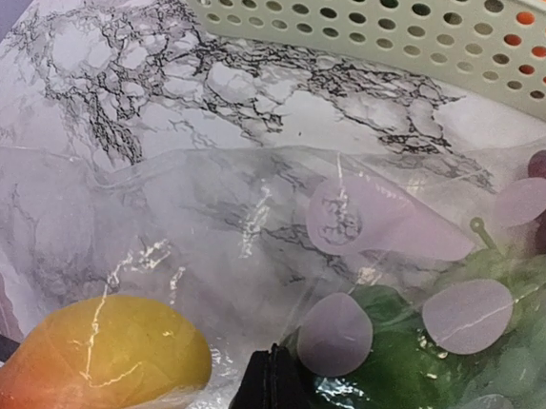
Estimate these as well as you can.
### What's the camera's distance to the surface at (x=273, y=193)?
17.0 centimetres

### Say the depth of the surface at (x=207, y=43).
20.5 centimetres

### For my depth test, please say which of the surface at (x=136, y=371) and the surface at (x=242, y=92) is the farther object.
the surface at (x=242, y=92)

### Could you estimate how much farther the surface at (x=160, y=235) is from the camera than the surface at (x=136, y=402)?
9.6 centimetres

### Estimate the camera's range to the surface at (x=245, y=343).
15.4 centimetres

### Between the surface at (x=207, y=43) and the surface at (x=245, y=343), how far is it?
19.1 centimetres

